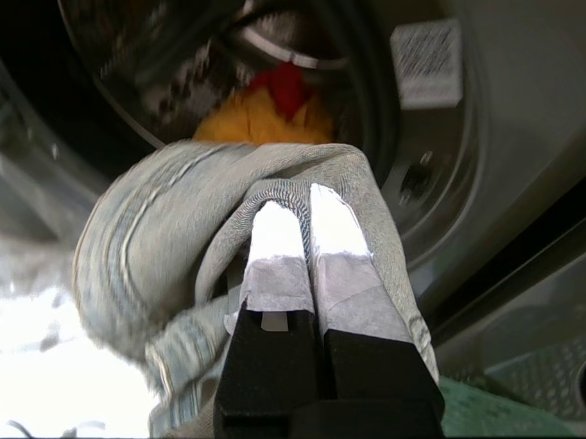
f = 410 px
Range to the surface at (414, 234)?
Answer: About 42 centimetres
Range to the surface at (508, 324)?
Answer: About 45 centimetres
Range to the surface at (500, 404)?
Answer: About 56 centimetres
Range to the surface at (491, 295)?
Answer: About 44 centimetres
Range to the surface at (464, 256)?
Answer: About 42 centimetres
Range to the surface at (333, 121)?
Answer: About 74 centimetres
